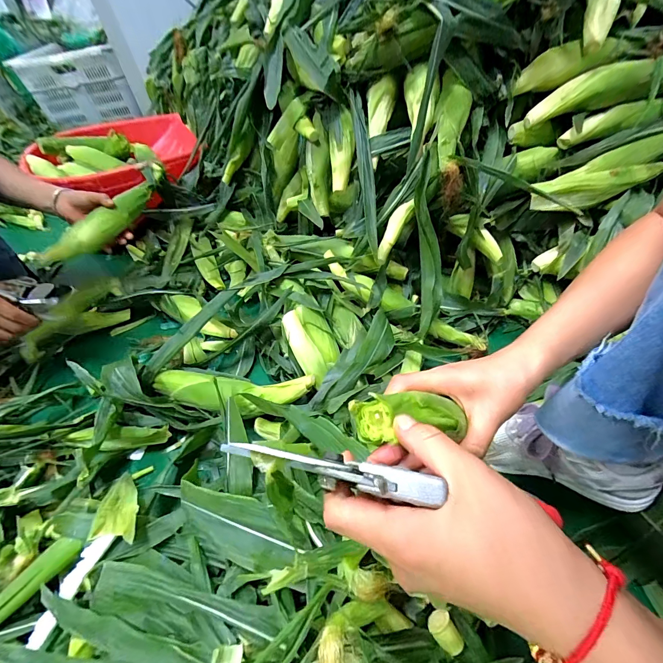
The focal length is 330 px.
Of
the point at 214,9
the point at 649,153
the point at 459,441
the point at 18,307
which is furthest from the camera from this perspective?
the point at 214,9

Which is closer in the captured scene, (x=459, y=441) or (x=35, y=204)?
(x=459, y=441)

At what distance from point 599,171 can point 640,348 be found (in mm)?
427

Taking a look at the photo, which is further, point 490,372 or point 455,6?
point 455,6

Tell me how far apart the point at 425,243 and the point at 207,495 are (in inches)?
18.34

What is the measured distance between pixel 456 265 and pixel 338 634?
1.891 feet

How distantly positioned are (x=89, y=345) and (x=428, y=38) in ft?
2.781

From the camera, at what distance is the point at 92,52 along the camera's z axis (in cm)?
134.5

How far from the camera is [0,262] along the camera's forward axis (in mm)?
648

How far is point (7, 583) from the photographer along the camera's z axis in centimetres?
38.9

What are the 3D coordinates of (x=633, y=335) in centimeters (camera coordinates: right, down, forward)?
(21.8, 0.3, 24.0)

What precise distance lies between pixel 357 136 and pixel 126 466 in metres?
0.668

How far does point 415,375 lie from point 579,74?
1.945 ft

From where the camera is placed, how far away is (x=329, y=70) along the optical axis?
545 millimetres

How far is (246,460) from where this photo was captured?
441mm

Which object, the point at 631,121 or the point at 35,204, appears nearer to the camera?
the point at 631,121

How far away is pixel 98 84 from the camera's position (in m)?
1.487

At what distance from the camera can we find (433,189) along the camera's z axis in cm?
55.0

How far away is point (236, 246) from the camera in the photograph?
588mm

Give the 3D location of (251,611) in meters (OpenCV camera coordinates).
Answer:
(-0.074, 0.259, 0.308)

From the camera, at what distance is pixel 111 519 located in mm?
374

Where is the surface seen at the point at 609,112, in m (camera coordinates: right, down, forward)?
(0.445, -0.350, 0.533)

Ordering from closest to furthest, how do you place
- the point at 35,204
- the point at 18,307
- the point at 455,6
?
the point at 455,6
the point at 18,307
the point at 35,204
